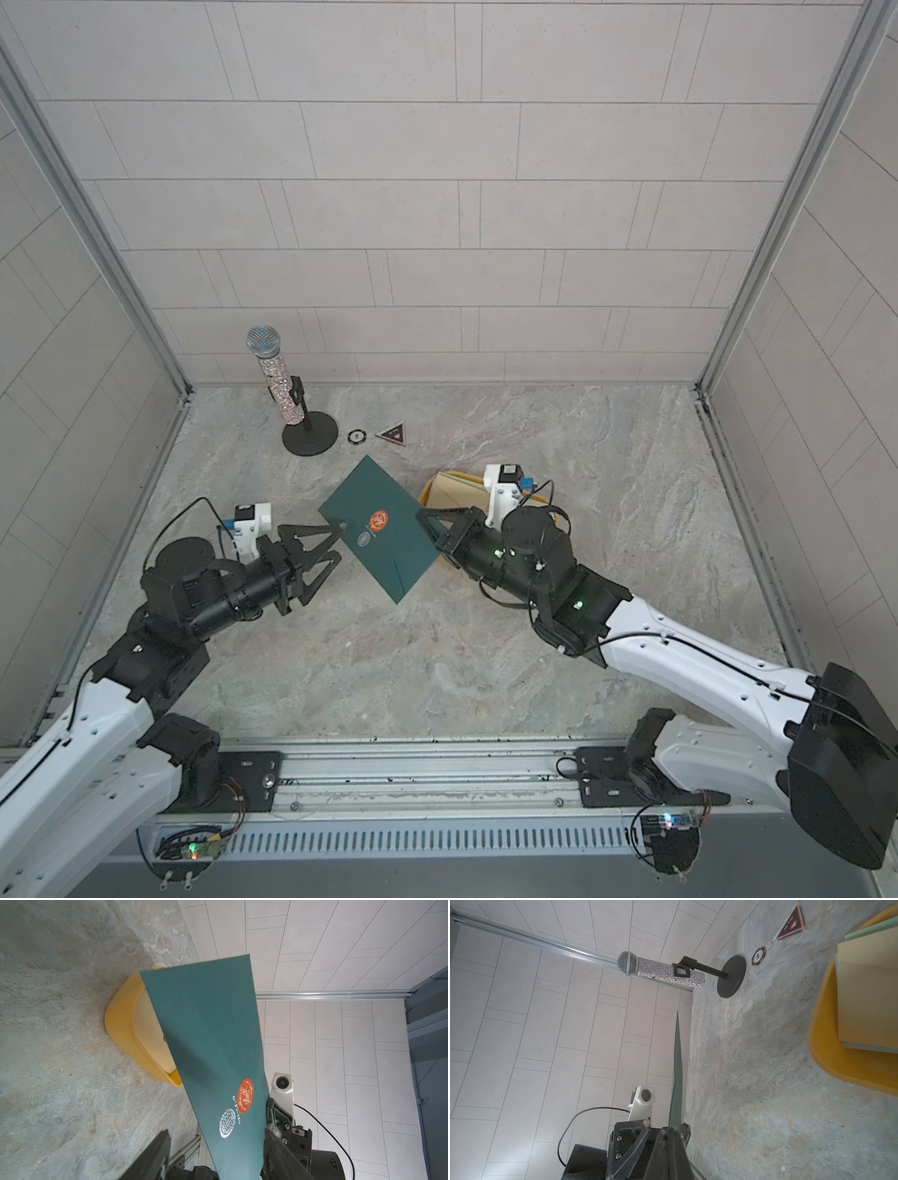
What planar move lines the claw up with the mustard-yellow storage box at (121, 1021), no forward motion?
Options: 5.6 in to the left and 0.6 in up | 5.6 in to the right and 0.6 in up
5.6 in to the left and 0.6 in up
To aim at the envelope at (213, 1045), must I shift up or down in what my camera sees?
Options: up | down
up
How much reach is still needed along the approach axis to get level with the envelope at (213, 1045)?
Options: 2.5 in | 4.6 in | 1.4 in
1.4 in
Along the gripper's pointing direction, how far is the fingertip plane from the mustard-yellow storage box at (121, 1021)?
Options: 11.7 in | 6.1 in
6.1 in
